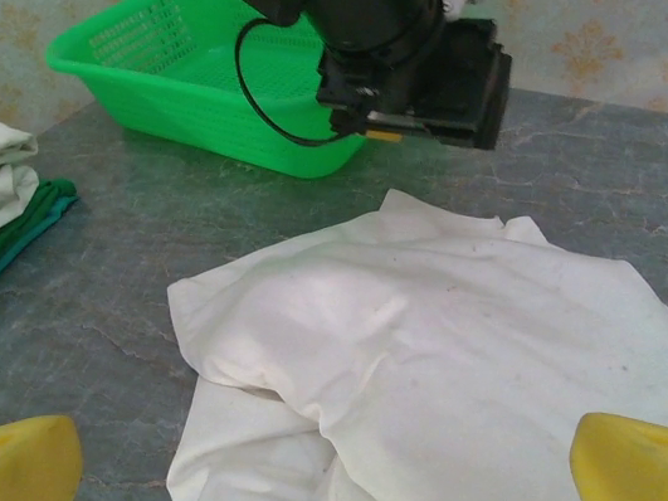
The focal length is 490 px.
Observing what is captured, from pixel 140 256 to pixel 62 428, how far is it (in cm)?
33.4

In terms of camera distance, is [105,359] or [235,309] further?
[105,359]

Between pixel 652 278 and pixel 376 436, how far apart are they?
8.79 inches

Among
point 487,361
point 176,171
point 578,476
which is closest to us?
point 578,476

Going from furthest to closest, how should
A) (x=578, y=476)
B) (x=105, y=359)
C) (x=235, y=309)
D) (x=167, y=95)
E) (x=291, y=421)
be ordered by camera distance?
(x=167, y=95)
(x=105, y=359)
(x=235, y=309)
(x=291, y=421)
(x=578, y=476)

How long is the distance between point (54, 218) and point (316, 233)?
0.832 ft

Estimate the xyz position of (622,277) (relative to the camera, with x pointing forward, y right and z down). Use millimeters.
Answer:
(269, 157, 15)

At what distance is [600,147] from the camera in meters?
0.414

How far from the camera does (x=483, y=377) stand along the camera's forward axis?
0.728 ft

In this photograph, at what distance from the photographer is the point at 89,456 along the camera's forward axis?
0.286m

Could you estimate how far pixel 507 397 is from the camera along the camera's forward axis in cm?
21.6

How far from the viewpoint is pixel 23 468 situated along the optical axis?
0.076m

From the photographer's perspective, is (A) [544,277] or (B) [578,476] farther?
(A) [544,277]

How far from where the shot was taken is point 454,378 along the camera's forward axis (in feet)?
0.729

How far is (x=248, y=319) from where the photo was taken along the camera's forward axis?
289mm

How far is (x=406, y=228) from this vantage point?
361 mm

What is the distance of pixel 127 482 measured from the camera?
27.2 cm

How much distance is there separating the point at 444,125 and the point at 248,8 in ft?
1.447

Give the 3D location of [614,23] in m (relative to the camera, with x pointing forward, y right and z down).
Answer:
(0.429, 0.243, -0.197)

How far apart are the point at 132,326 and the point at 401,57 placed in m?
0.259

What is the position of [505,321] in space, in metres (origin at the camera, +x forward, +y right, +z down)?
(0.246, 0.085, 0.035)

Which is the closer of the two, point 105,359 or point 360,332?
point 360,332

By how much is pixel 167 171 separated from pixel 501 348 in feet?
1.210
